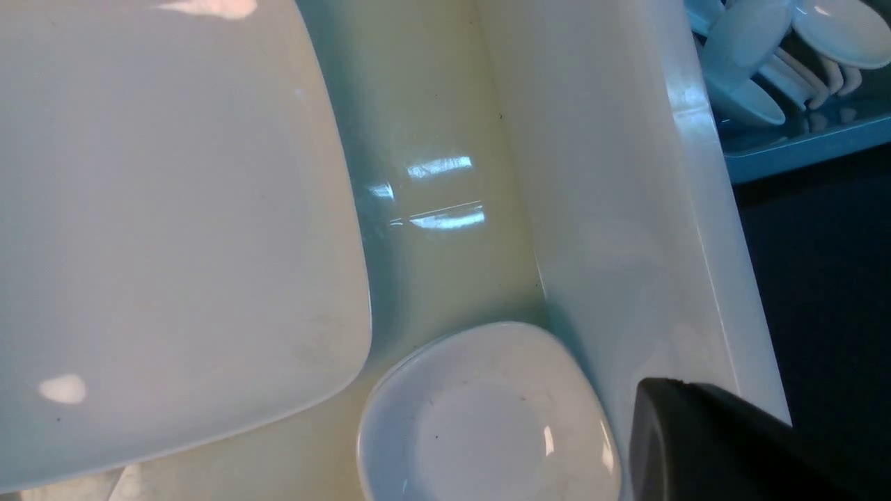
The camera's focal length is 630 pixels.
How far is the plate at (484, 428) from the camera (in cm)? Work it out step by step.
Real span ~ 12.5 cm
Opposite edges: (363, 411), (602, 411)
Span in pixels = 602 - 363 = 239 px
Distance = focal length * real span / span in pixels = 630 * 12.5 / 239 = 32.9 cm
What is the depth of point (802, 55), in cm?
38.6
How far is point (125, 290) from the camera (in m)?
0.318
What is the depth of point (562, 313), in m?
0.351
